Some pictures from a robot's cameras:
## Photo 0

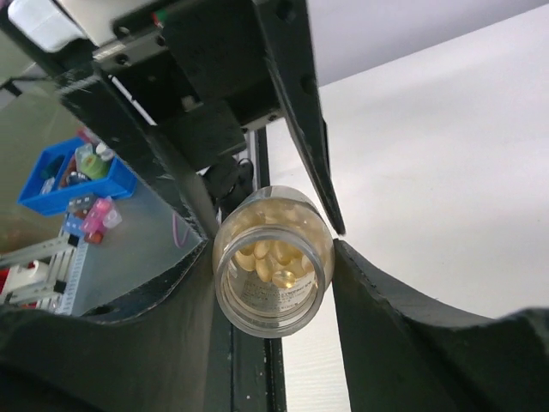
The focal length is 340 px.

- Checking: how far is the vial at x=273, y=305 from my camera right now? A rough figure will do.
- 5 inches
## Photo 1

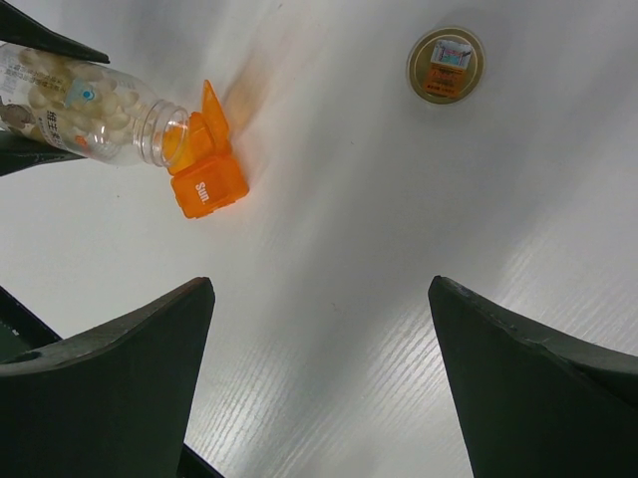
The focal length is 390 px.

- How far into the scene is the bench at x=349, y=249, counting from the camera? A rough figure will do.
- 10 inches
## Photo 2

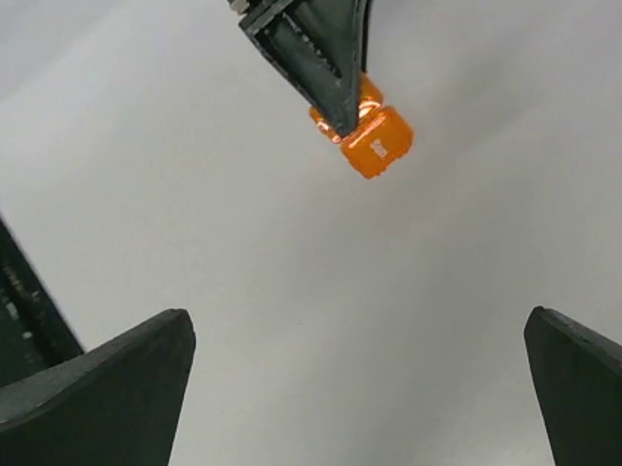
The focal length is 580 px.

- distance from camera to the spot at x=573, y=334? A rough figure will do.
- 5 inches
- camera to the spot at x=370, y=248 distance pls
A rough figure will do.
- 17 inches
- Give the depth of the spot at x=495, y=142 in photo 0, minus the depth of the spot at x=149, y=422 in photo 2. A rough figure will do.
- 17 inches
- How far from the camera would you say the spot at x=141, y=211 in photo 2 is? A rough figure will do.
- 19 inches
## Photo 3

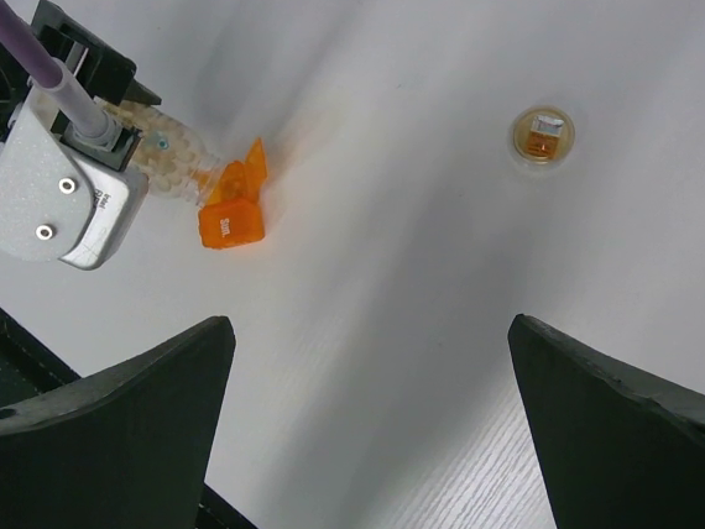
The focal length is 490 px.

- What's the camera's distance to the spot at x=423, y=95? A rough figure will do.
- 13 inches
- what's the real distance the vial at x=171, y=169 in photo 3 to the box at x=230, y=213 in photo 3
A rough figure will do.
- 2 inches
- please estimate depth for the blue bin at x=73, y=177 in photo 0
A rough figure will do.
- 34 inches
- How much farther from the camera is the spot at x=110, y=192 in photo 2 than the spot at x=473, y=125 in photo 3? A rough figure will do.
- 7 inches
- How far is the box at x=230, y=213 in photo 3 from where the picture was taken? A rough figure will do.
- 13 inches
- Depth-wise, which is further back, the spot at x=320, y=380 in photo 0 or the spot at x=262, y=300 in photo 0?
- the spot at x=320, y=380 in photo 0
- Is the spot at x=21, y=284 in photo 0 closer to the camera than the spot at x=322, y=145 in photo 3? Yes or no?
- no
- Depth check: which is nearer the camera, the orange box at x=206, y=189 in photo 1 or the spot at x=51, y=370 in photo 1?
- the spot at x=51, y=370 in photo 1
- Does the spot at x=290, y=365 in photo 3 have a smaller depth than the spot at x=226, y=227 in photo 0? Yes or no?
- no
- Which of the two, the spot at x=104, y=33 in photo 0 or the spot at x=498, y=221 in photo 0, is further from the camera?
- the spot at x=498, y=221 in photo 0
